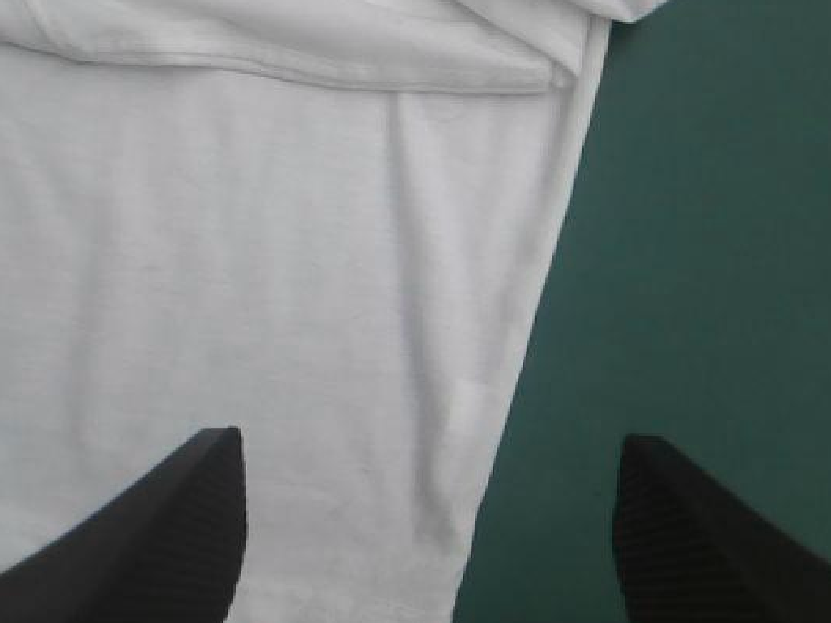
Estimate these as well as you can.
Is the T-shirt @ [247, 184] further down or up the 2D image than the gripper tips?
up
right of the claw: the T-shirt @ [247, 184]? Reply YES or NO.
NO
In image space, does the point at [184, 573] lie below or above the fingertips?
below
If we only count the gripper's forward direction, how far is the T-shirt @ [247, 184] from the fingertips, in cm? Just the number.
17.5
